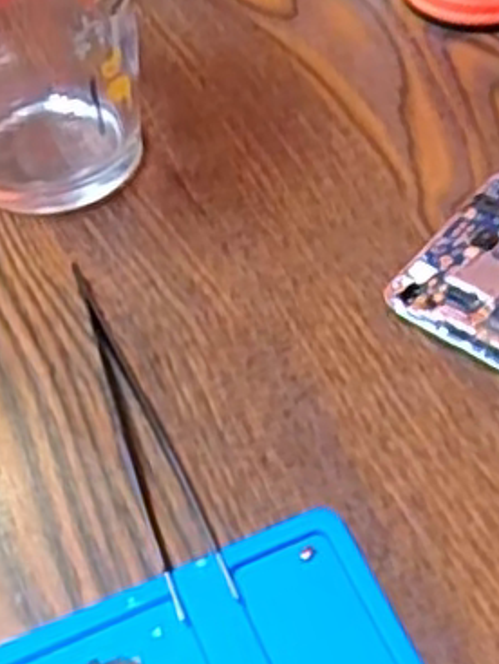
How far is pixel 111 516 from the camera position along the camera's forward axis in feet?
0.866

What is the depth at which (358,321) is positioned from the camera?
0.298 meters

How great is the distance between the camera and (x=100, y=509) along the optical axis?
0.265 metres

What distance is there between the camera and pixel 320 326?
11.74 inches

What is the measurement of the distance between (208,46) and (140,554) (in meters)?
0.212

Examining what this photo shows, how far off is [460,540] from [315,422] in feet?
0.164

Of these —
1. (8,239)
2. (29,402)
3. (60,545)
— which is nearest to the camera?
(60,545)

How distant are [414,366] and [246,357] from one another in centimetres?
4.7

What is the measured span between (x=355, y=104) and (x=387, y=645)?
7.72 inches

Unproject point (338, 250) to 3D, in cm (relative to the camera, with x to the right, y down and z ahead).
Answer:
(2.7, -2.5, 31.6)

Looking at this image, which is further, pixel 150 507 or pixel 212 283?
pixel 212 283

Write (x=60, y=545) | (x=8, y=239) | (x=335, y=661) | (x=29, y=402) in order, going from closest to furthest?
1. (x=335, y=661)
2. (x=60, y=545)
3. (x=29, y=402)
4. (x=8, y=239)

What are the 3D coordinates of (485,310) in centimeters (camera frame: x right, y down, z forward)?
(6.6, -0.6, 28.8)

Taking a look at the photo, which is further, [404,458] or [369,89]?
[369,89]

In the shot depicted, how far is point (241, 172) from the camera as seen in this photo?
0.344 meters

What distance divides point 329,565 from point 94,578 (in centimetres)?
5.6

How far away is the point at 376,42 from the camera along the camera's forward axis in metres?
0.384

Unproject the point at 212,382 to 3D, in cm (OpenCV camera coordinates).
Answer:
(-1.0, 1.4, 28.8)

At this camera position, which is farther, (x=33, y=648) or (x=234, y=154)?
(x=234, y=154)

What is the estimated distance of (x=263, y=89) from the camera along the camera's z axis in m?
0.371

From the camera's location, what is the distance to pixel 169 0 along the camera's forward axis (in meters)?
0.415

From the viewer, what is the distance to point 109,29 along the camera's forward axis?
293 mm

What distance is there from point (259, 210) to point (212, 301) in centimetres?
3.9
